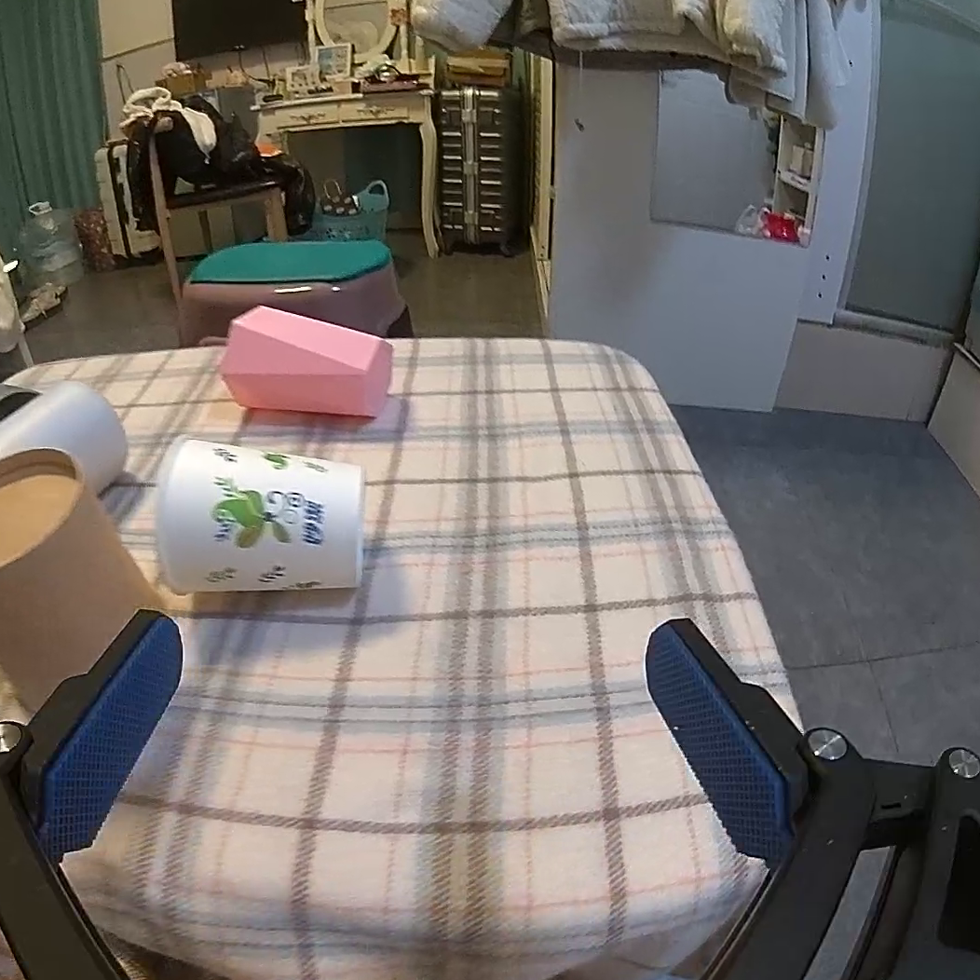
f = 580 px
> Cropping away the upper part of the picture bit by bit, which of the pink block at pixel (284, 360) or the brown cup at pixel (31, 558) is the last to remain?
the brown cup
> Suppose a hand passes sideways just in front of the lens, blocking the pink block at pixel (284, 360) earlier than the brown cup at pixel (31, 558). From which side, left or right, did it enter?
right
> If the camera may only move in a straight line, which of the pink block at pixel (284, 360) or the printed paper cup at pixel (242, 516) is the shorter trip to bump?
the printed paper cup
> If this photo were flipped left-to-right, on which side would the pink block at pixel (284, 360) appear, right or left?
right
> If the printed paper cup at pixel (242, 516) tows the brown cup at pixel (31, 558) behind it, which way is the pair heading in the image, left or right?
right
> Sweeping a ruler's edge bottom-to-top across the picture, which object does it meet first, the pink block at pixel (284, 360) or the printed paper cup at pixel (242, 516)?
the printed paper cup
